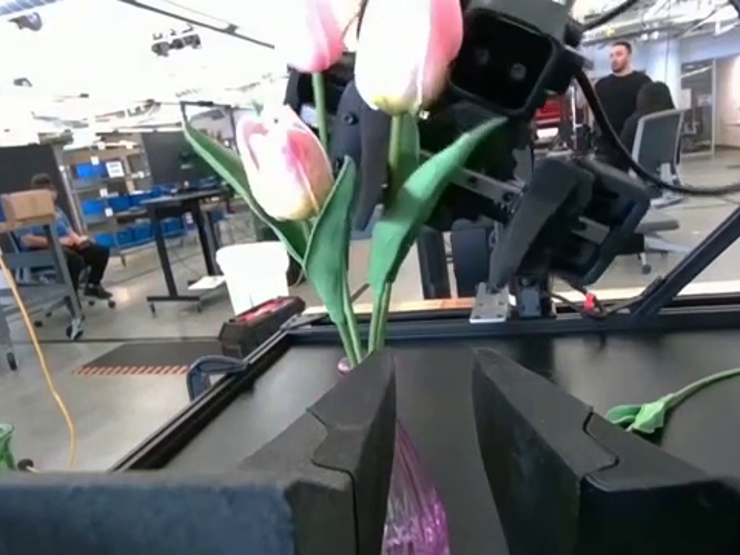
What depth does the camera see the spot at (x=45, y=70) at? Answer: Somewhere near 470.5 cm.
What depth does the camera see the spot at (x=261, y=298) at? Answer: Somewhere near 318.2 cm.
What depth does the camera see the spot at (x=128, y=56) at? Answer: Somewhere near 481.6 cm.
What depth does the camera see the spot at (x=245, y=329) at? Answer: Somewhere near 232.9 cm.
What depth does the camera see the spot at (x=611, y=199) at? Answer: Somewhere near 24.3 cm.
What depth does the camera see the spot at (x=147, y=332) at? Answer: Somewhere near 365.3 cm.
